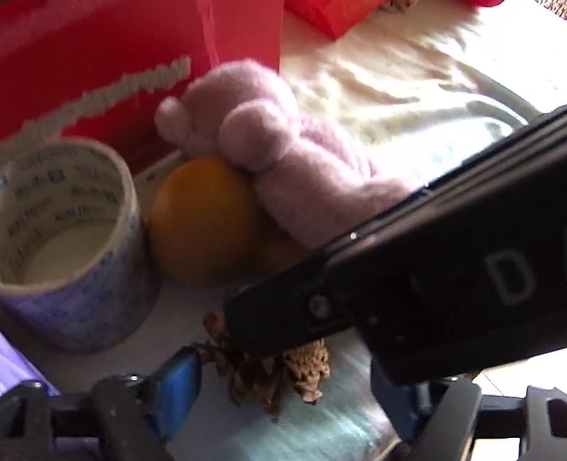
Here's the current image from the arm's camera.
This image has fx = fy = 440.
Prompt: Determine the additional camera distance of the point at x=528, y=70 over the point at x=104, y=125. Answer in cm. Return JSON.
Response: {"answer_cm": 13.2}

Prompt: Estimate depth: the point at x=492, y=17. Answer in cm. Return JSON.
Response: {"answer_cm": 39.2}

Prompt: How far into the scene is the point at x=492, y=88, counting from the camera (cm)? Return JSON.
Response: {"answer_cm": 30.8}

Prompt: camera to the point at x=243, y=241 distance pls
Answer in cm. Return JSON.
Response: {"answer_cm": 17.0}

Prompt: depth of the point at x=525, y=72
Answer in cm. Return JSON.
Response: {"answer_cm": 33.2}

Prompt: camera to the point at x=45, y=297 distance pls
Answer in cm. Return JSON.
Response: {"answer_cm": 13.9}

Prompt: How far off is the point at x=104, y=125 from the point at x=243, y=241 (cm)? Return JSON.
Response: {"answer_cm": 9.9}

